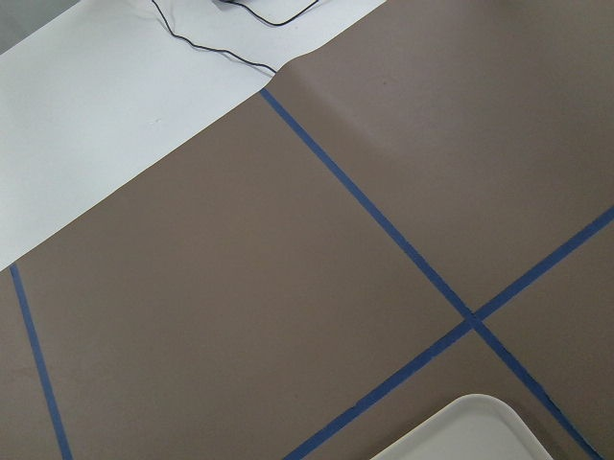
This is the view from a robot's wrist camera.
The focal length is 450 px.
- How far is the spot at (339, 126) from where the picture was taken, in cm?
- 54.2 cm, roughly.
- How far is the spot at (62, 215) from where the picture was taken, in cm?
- 74.2 cm, roughly.
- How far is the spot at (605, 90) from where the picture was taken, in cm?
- 47.3 cm, roughly.
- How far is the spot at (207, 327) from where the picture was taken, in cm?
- 47.2 cm, roughly.
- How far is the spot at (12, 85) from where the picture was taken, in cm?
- 94.8 cm, roughly.
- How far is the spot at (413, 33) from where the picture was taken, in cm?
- 57.8 cm, roughly.
